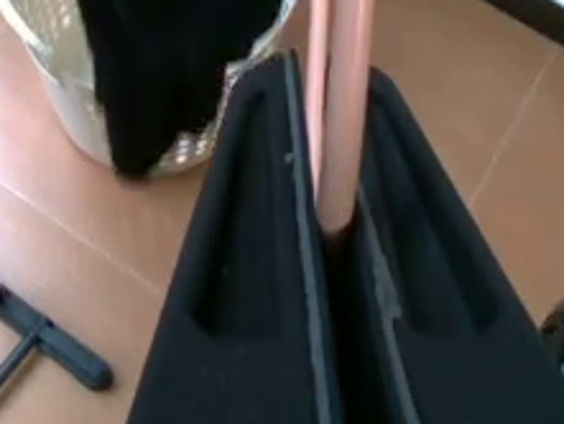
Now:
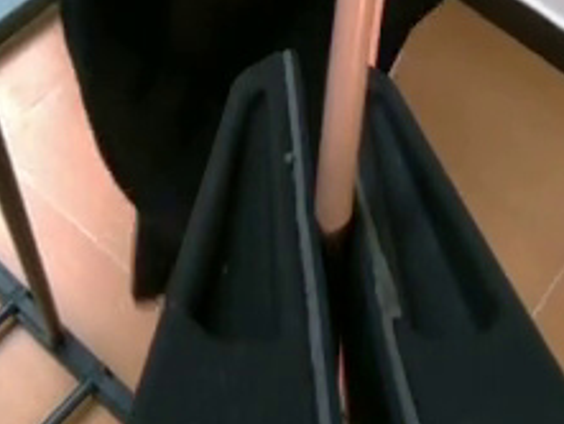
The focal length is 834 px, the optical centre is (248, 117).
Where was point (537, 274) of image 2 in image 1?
[458, 187]
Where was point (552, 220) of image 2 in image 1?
[469, 135]
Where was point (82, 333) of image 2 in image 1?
[21, 289]
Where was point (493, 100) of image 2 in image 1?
[404, 26]
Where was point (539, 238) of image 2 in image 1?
[458, 153]
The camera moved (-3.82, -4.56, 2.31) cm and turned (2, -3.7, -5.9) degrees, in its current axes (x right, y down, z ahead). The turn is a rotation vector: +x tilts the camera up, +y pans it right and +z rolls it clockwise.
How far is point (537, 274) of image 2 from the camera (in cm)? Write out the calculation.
Same point in image 1: (458, 187)
Lens distortion: small
Corrected for the turn = (458, 187) rotated by (-2, 3.7, 5.9) degrees = (507, 242)
Shift in y = 242 - 274 = -32 px
Pixels from centre = 242 - 117 = 125 px
Depth = (focal length * move down - pixels from centre * move ahead) / shift = (834 * (-4.56) - 125 * 2.31) / (-32) = (-3803.04 - 288.75) / (-32) = -4091.79 / (-32) = 127.9 cm
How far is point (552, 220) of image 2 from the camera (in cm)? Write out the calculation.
Same point in image 1: (469, 135)
Lens distortion: small
Corrected for the turn = (469, 135) rotated by (-2, 3.7, 5.9) degrees = (523, 191)
Shift in x = 523 - 552 = -29 px
Pixels from centre = 523 - 248 = 275 px
Depth = (focal length * move right - pixels from centre * move ahead) / shift = (834 * (-3.82) - 275 * 2.31) / (-29) = (-3185.88 - 635.25) / (-29) = -3821.13 / (-29) = 131.8 cm
